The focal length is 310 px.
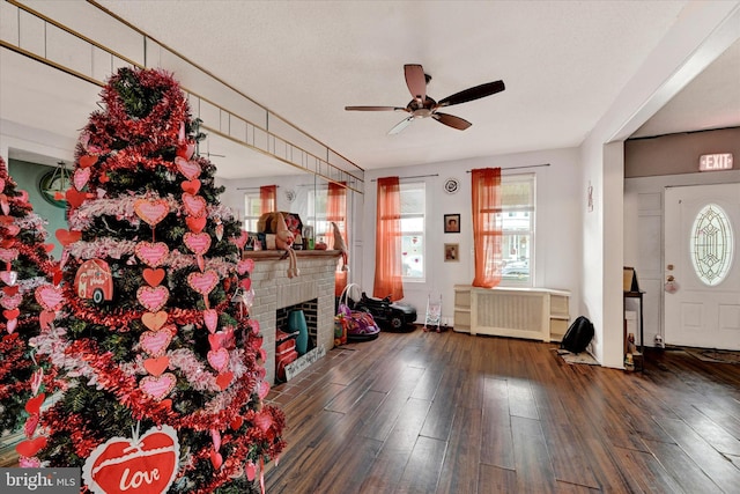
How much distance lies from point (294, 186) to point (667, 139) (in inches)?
224

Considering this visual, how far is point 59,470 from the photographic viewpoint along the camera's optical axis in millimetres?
958

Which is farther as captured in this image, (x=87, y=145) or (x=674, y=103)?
(x=674, y=103)

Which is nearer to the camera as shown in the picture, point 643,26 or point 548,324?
point 643,26

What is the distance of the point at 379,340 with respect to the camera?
4363 mm

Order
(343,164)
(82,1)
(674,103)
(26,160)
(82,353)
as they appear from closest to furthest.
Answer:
(82,353)
(82,1)
(674,103)
(26,160)
(343,164)

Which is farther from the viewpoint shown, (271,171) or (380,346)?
(271,171)

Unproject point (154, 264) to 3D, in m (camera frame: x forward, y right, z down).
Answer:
(1.04, -0.72, 0.06)

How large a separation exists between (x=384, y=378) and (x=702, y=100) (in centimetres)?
405

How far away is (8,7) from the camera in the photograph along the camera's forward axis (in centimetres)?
186

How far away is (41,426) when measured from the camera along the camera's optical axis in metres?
0.97

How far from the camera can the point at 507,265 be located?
191 inches

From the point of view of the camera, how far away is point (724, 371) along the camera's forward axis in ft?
10.6

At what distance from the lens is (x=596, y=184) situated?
3.60 meters

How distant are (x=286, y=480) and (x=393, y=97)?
3044mm

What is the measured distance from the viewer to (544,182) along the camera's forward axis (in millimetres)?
4605

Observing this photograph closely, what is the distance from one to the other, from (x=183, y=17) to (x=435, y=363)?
3.64 m

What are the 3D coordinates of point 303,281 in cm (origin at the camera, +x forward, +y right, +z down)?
(349, -74, 39)

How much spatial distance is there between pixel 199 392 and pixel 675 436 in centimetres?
297

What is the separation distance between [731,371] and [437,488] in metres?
3.73

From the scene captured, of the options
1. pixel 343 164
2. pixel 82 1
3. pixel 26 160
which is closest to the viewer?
pixel 82 1

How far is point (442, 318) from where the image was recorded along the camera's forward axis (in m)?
5.13

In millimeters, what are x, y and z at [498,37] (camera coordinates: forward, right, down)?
(2117, 874, -1418)
